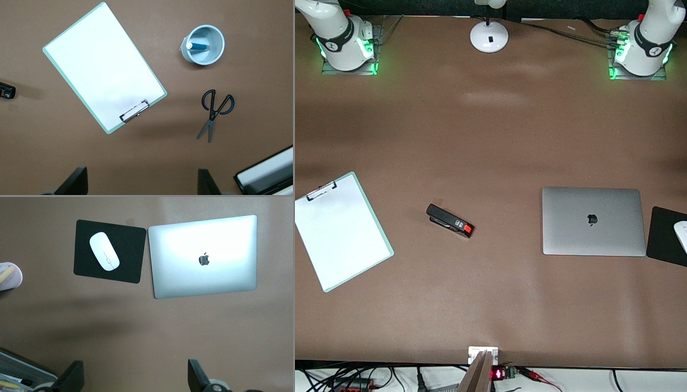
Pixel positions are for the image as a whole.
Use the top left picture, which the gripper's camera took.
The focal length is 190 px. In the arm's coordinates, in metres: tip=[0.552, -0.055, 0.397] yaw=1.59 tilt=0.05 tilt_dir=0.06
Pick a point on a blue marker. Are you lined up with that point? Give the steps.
Blue marker: at (197, 46)
Spot straight below the gripper: (151, 103)
Offset right in the image ≈ 0.125 m
Offset up in the image ≈ 0.154 m
Image right, in the arm's axes = (cos(yaw), sin(yaw)) = (cos(1.59), sin(1.59)) = (-0.019, 1.000)
Image up, in the arm's axes = (-sin(yaw), cos(yaw)) = (-1.000, -0.019)
Move = offset right * image right + offset up * image up = 0.125 * (-0.019, 1.000) + 0.154 * (-1.000, -0.019) = (-0.156, 0.122) m
Target = tip + move = (0.552, -0.055) + (-0.156, 0.122) = (0.396, 0.067) m
Distance to move = sqrt((-0.156)^2 + 0.122^2) = 0.198 m
Lined up (within 0.02 m)? 0.198 >= 0.02, so no
